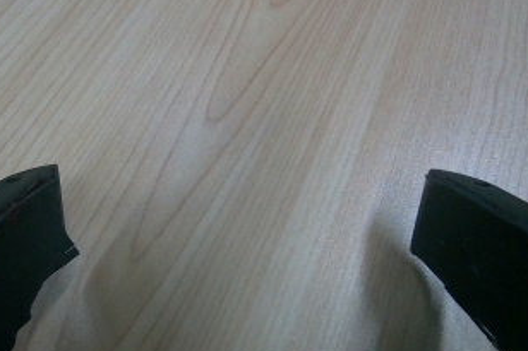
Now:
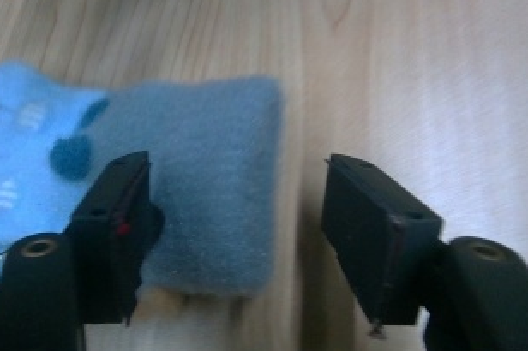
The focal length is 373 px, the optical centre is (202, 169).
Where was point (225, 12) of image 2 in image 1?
out of view
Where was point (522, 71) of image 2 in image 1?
out of view
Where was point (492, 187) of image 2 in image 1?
out of view
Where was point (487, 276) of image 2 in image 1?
on the gripper
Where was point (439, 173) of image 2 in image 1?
out of view
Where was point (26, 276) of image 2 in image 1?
on the gripper
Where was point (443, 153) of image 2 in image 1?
out of view
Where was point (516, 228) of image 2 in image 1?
out of view
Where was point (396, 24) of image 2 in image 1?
out of view
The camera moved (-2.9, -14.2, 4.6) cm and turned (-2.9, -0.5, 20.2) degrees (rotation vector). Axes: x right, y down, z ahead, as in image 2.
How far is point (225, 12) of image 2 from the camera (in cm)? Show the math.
Same point in image 1: out of view, so can't triangulate
Estimated depth ≈ 14.9 cm
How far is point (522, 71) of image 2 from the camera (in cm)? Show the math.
Same point in image 1: out of view, so can't triangulate
Estimated depth ≈ 11.2 cm
